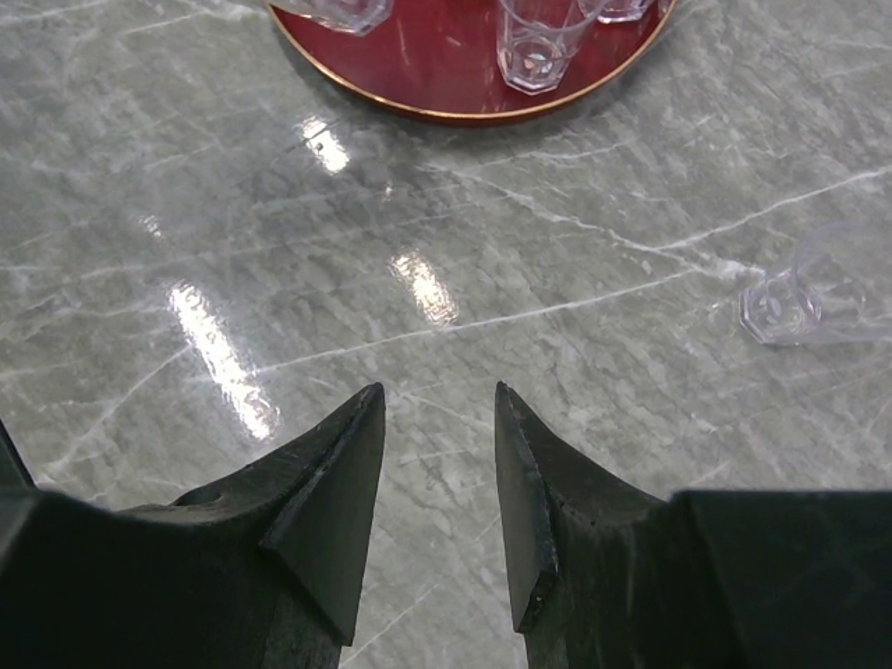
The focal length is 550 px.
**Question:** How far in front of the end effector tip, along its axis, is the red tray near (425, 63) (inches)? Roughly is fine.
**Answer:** ~12 in

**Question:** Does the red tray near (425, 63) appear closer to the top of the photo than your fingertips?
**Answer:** Yes

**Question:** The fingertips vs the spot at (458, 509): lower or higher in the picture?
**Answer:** Higher

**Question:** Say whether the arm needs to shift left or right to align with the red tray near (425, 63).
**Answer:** Left

